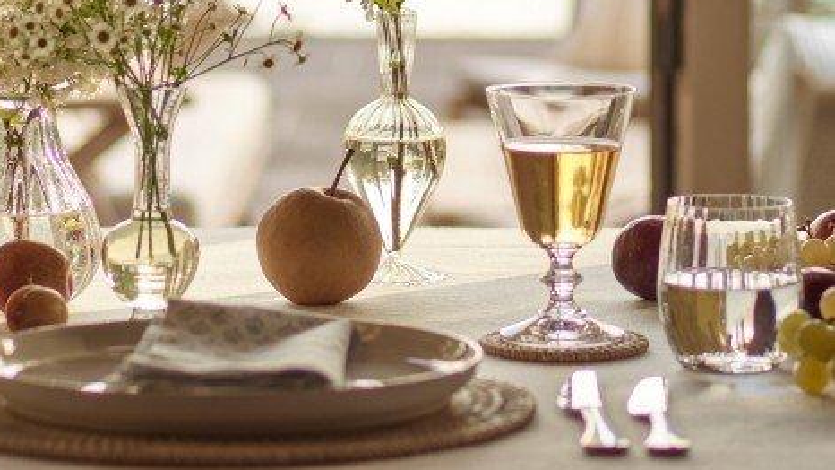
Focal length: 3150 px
Question: Guess the length of the clear bud vase at (x=396, y=151). Answer in a sentence.
Answer: Measured end to end, the clear bud vase at (x=396, y=151) is approximately 0.19m.

Question: How wide must the gripper open to fit around the clear bud vase at (x=396, y=151)? Answer in a sentence.
Answer: In reality, the clear bud vase at (x=396, y=151) is 0.07m wide.

Question: real length of the wine glass at (x=561, y=194)? Answer in a sentence.
Answer: The longest visible dimension of the wine glass at (x=561, y=194) is 0.17m.

Question: Which is closer to the camera if you compare the woven rattan placemat at (x=56, y=442) and the clear bud vase at (x=396, y=151)? Answer in a sentence.
Answer: Comparing how far the woven rattan placemat at (x=56, y=442) and the clear bud vase at (x=396, y=151) are from the camera, the nearer is the woven rattan placemat.

